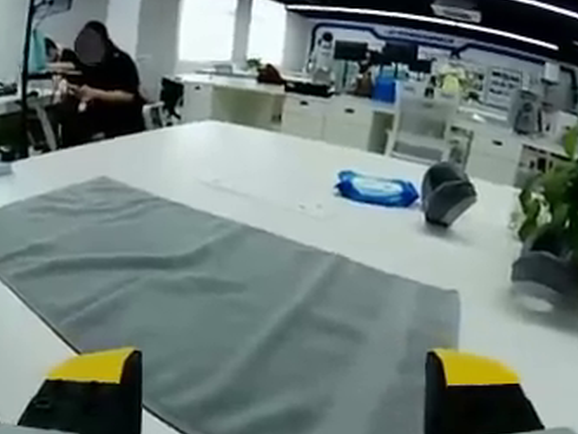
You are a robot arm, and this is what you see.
> Could you estimate how far the surface at (33, 295) is from the camera? Measure in m.
approx. 0.33 meters
> The surface at (460, 47) vs the surface at (356, 99): how much deeper into the scene is the first? Measure in m.
approx. 2.12 meters
> the surface at (457, 117) or the surface at (207, 58) nearer to camera
the surface at (457, 117)
> i need the depth for the surface at (228, 84)
Measure in m.
approx. 3.30 meters
> Give me the depth of the surface at (155, 212). Measure in m.
approx. 0.58 meters
> What's the spatial distance between the surface at (155, 212) and the surface at (457, 117)? Measure in m.
approx. 2.75 meters
